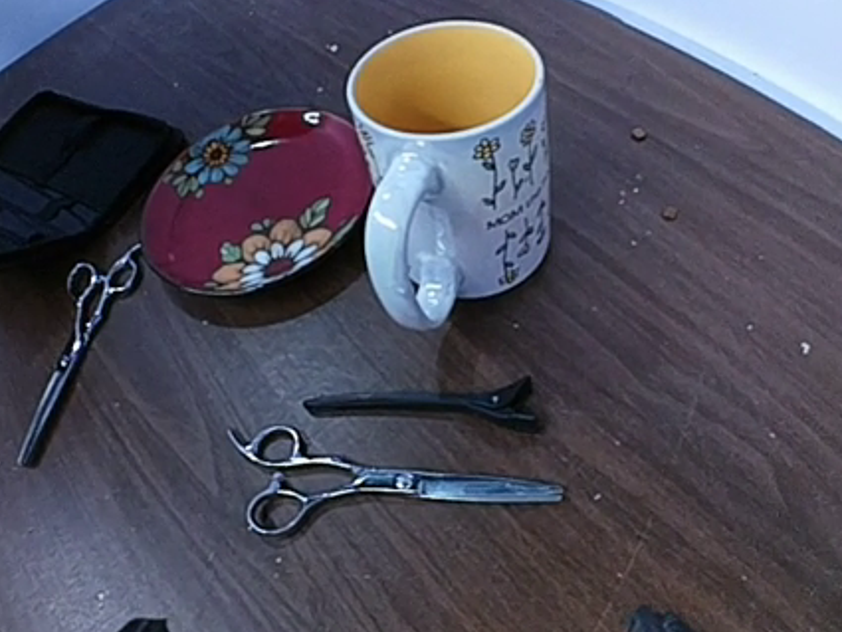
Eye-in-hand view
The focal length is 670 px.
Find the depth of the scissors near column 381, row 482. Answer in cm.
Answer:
about 30.7 centimetres
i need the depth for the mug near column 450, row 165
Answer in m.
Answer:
about 0.271 metres
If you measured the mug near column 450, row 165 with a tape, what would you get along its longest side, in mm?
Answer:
about 139 millimetres
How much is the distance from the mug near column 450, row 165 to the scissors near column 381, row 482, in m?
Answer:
about 0.148 metres
